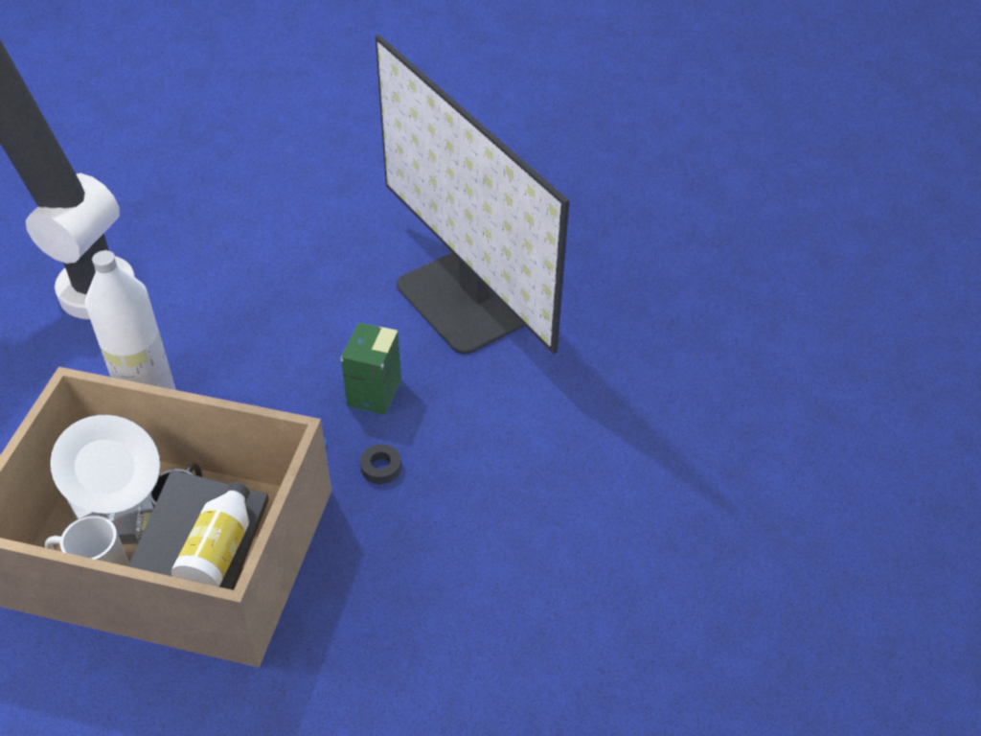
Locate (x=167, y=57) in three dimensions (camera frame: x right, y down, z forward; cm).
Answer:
(-70.1, -67.2, 250.3)

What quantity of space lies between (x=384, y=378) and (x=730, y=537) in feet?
1.882

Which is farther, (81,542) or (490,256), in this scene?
(490,256)

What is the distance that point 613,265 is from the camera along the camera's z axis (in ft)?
6.828

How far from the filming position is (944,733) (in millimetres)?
1499

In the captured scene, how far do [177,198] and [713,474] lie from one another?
113.3cm

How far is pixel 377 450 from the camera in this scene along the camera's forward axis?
177.2cm

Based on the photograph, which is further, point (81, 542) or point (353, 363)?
point (353, 363)

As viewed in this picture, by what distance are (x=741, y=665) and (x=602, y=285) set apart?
74.8cm

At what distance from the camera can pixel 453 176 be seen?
1838 mm

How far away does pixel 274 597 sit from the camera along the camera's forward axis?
5.116 feet

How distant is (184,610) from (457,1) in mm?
1691

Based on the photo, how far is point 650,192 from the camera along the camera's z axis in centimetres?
222.0

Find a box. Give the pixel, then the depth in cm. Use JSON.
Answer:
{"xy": [371, 368], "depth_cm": 176.6}

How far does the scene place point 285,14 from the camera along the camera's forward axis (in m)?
2.623

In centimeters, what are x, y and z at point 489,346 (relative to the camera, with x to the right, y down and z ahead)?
(-0.2, -3.6, 194.6)

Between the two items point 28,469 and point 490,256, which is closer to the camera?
point 28,469

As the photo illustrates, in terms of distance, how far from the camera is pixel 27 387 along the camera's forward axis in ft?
6.147
